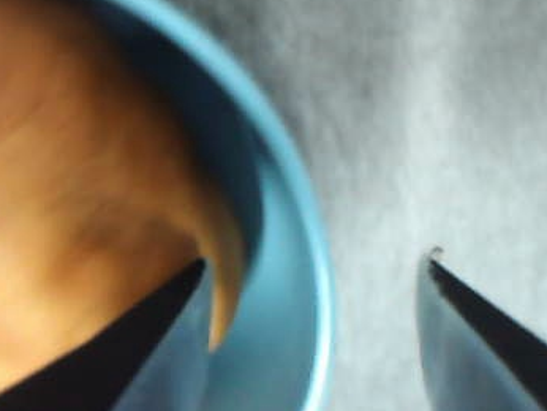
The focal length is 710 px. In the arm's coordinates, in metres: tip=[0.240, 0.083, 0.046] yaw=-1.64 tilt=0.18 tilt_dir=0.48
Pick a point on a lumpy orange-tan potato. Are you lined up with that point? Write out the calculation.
Lumpy orange-tan potato: pixel (5, 188)
Going straight down, the gripper lands at: (322, 275)
Gap right in the image ≈ -0.049 m
Gap up in the image ≈ 0.022 m
Image right, in the arm's axes = (cos(yaw), sin(yaw)) = (cos(-1.64), sin(-1.64)) = (-0.069, -0.998)
Image up, in the arm's axes = (-sin(yaw), cos(yaw)) = (0.998, -0.069)
Move = gap right × image right + gap up × image up = -0.049 × (-0.069, -0.998) + 0.022 × (0.998, -0.069) = (0.025, 0.047) m
Target = tip + move = (0.240, 0.083) + (0.025, 0.047) = (0.265, 0.130) m
Distance to move = √(0.025² + 0.047²) = 0.053 m
Lined up (within 0.02 m)? 0.053 ≥ 0.02, so no
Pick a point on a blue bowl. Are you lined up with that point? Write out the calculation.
Blue bowl: pixel (272, 362)
Going straight down, the gripper lands at: (322, 275)
Gap right in the image ≈ -0.010 m
Gap up in the image ≈ -0.023 m
Image right, in the arm's axes = (cos(yaw), sin(yaw)) = (cos(-1.64), sin(-1.64)) = (-0.069, -0.998)
Image up, in the arm's axes = (-sin(yaw), cos(yaw)) = (0.998, -0.069)
Move = gap right × image right + gap up × image up = -0.010 × (-0.069, -0.998) + (-0.023) × (0.998, -0.069) = (-0.022, 0.012) m
Target = tip + move = (0.240, 0.083) + (-0.022, 0.012) = (0.218, 0.095) m
Distance to move = √((-0.022)² + 0.012²) = 0.025 m
Lined up (within 0.02 m)? 0.025 ≥ 0.02, so no
